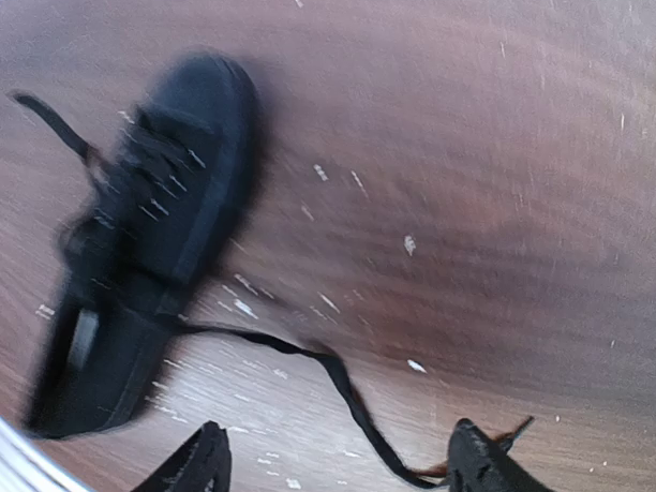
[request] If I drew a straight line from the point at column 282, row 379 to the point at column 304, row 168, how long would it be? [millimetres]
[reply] 125 millimetres
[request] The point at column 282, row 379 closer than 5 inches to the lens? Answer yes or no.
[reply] no
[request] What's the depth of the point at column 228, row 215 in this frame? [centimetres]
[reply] 20.2 centimetres
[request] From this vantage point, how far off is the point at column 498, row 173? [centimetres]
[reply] 20.2 centimetres
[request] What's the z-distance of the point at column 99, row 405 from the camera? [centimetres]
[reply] 16.5 centimetres
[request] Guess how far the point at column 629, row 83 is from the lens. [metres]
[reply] 0.201 metres
